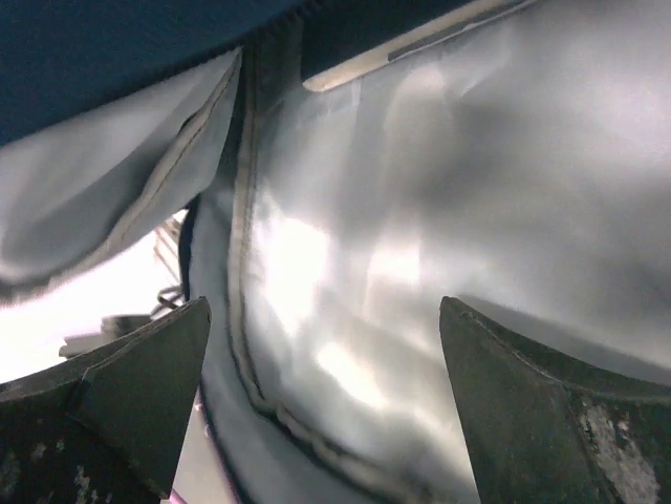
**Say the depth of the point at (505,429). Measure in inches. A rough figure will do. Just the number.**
4

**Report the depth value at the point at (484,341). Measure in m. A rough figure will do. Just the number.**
0.10

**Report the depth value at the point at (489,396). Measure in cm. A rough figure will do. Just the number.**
10

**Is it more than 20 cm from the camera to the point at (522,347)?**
no

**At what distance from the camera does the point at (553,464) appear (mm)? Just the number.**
69

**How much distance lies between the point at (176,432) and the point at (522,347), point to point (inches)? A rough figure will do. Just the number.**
4

